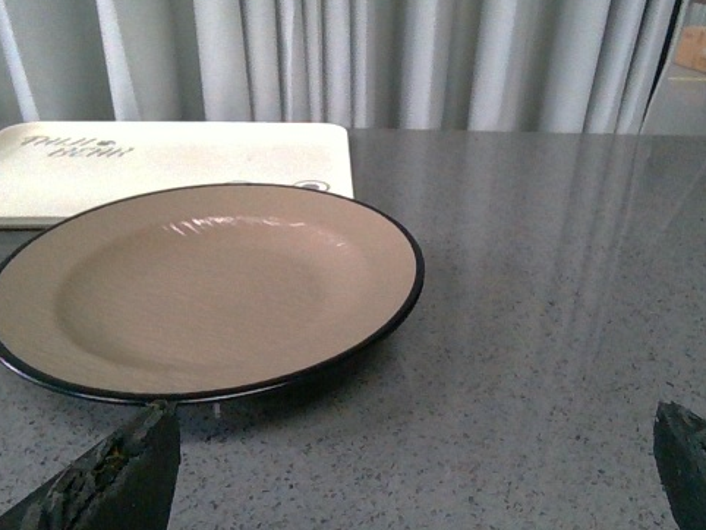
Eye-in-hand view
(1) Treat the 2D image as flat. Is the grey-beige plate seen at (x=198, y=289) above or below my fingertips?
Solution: above
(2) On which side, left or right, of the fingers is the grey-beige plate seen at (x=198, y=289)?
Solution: left
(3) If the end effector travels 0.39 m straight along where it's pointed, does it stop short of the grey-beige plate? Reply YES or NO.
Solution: NO
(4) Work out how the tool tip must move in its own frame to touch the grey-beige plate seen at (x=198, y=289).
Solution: left 0.103 m; down 0.103 m; forward 0.221 m
